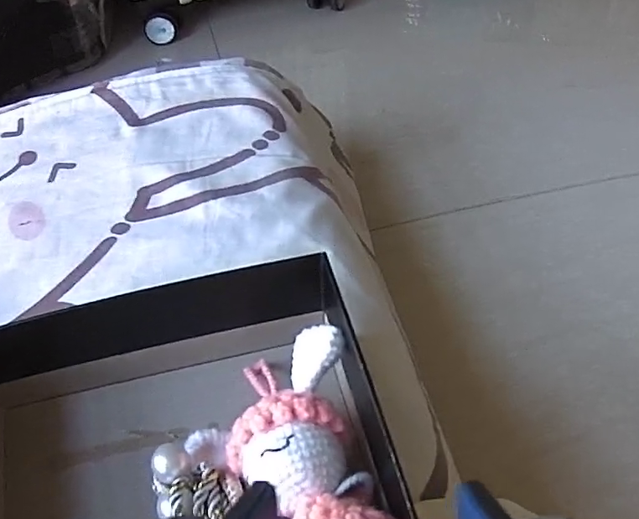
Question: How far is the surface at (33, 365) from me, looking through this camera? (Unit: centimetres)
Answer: 30.3 cm.

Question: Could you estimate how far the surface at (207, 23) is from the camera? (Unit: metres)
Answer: 0.965 m.

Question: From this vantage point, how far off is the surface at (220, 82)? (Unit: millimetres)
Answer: 525 mm.

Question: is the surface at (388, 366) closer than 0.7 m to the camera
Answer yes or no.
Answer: Yes.

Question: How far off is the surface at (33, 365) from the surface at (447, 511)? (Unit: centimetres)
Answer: 22.7 cm.

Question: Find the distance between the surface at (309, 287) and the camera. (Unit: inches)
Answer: 12.5 in.

